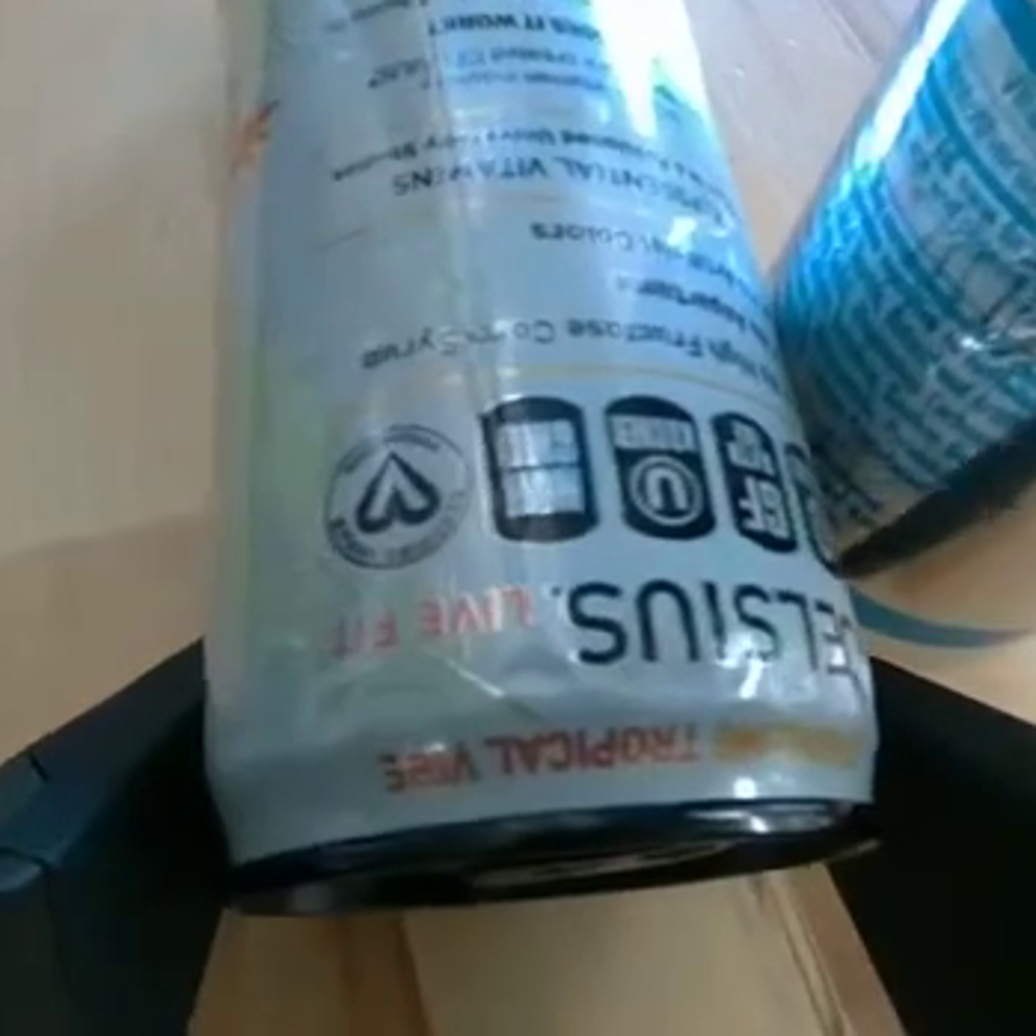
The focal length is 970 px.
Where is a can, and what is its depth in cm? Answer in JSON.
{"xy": [538, 707], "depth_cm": 6.2}
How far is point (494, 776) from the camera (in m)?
0.061
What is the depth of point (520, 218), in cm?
7.7
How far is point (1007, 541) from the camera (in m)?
0.094
